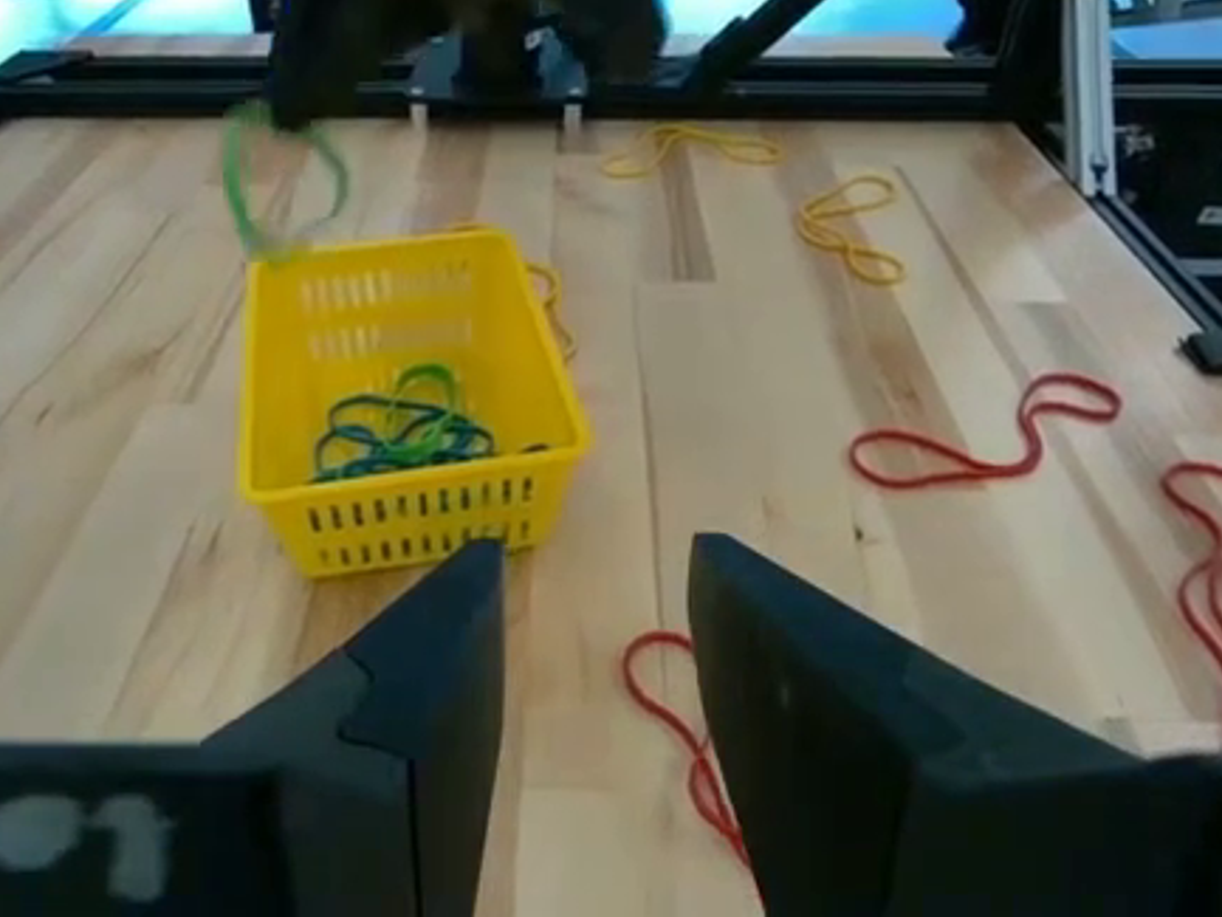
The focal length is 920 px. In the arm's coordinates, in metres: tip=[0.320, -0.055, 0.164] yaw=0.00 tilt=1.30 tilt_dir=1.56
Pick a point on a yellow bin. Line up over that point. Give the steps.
Yellow bin: pixel (368, 308)
Going straight down, the gripper lands: below the picture
Error right in the picture ≈ -0.077 m
Error up in the picture ≈ 0.287 m
Picture right, in the arm's axes = (cos(yaw), sin(yaw)) = (cos(0.00), sin(0.00)) = (1.000, 0.000)
Picture up, in the arm's axes = (-sin(yaw), cos(yaw)) = (0.000, 1.000)
Move = error right * picture right + error up * picture up = -0.077 * (1.000, 0.000) + 0.287 * (0.000, 1.000) = (-0.077, 0.287) m
Goal = tip + move = (0.320, -0.055) + (-0.077, 0.287) = (0.243, 0.232) m
Distance to move = sqrt((-0.077)^2 + 0.287^2) = 0.297 m
Lined up before moving (within 0.02 m)? 0.297 >= 0.02, so no
